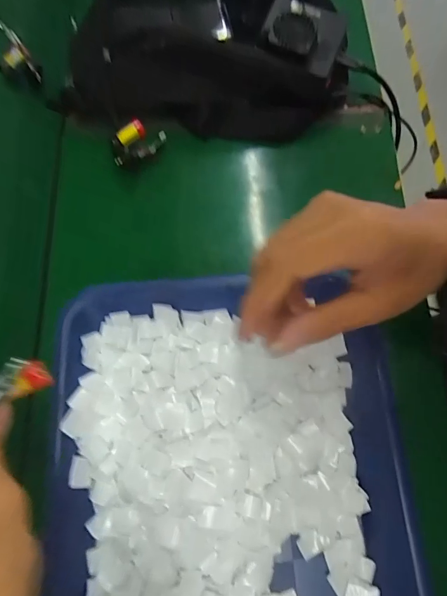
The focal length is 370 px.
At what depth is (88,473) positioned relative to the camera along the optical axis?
0.268m

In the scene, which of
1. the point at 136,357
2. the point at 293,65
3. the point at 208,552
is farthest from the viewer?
the point at 293,65

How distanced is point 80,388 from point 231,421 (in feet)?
0.380

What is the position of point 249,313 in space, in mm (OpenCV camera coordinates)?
(14, 8, 186)

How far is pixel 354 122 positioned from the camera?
0.401 meters

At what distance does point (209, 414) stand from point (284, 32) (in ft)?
1.139

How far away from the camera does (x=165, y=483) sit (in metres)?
0.263

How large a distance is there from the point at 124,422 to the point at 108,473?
36mm

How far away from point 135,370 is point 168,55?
0.295 metres

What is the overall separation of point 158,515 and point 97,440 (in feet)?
0.230

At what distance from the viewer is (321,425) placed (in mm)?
282

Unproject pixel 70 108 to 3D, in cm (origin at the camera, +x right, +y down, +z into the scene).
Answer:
(-15.0, -18.7, 40.1)

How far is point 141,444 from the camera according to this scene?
0.894 feet

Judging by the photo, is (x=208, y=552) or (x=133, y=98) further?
(x=133, y=98)

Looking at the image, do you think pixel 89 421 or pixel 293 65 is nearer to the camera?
pixel 89 421

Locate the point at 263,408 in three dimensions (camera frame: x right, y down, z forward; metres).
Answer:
(0.032, 0.088, 0.285)

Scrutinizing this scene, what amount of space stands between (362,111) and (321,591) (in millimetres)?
446

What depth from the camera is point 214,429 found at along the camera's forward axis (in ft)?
0.906

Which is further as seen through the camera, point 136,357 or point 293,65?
point 293,65

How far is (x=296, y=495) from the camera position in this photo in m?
0.266

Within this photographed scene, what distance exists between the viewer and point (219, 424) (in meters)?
0.278

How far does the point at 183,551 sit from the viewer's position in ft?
0.833

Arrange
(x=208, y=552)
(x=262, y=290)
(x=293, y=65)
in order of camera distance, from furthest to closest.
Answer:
1. (x=293, y=65)
2. (x=208, y=552)
3. (x=262, y=290)
